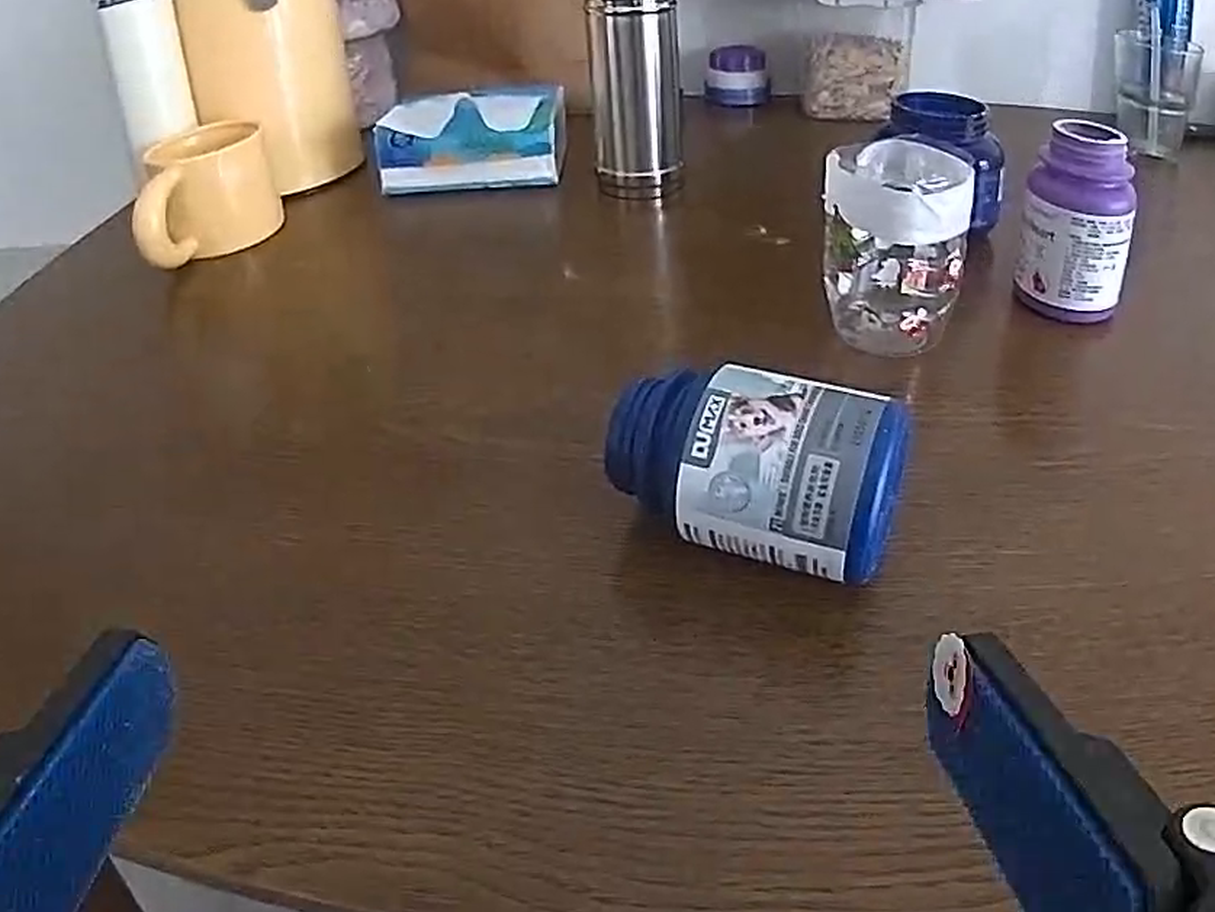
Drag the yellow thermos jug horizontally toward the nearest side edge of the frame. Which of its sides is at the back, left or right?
right
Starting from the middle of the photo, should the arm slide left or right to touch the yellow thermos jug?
left
